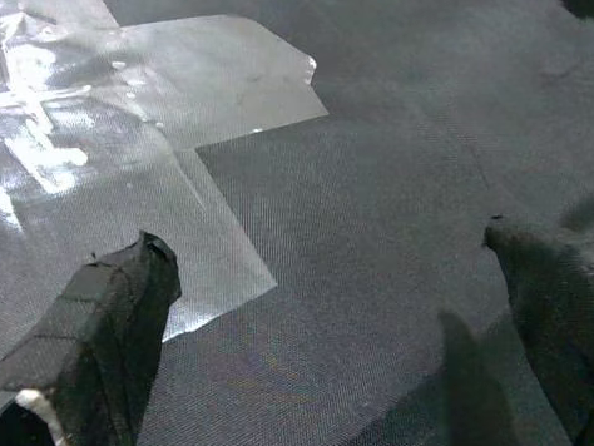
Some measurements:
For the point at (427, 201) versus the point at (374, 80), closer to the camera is the point at (427, 201).
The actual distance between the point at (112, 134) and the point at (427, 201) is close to 0.10 meters.
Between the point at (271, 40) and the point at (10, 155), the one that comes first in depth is the point at (10, 155).
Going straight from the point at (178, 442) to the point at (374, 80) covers 0.15 meters.
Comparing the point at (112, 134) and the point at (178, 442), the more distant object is the point at (112, 134).
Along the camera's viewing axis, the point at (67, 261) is 0.13 meters out.
